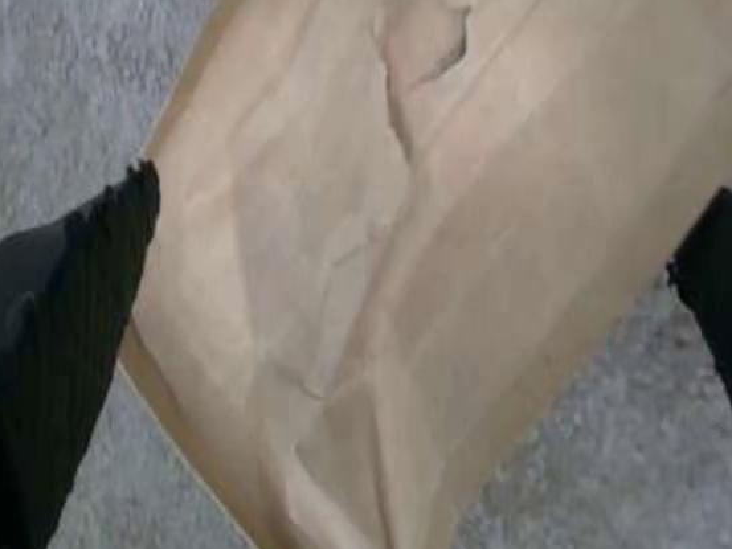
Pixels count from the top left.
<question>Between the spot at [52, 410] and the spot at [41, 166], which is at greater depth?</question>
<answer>That would be the spot at [41, 166].</answer>
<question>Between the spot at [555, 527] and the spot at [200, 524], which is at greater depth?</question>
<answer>That would be the spot at [200, 524].</answer>
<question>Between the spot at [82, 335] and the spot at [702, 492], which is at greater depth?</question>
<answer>That would be the spot at [702, 492].</answer>
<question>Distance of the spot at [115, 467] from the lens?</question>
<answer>Depth: 8.8 in.</answer>
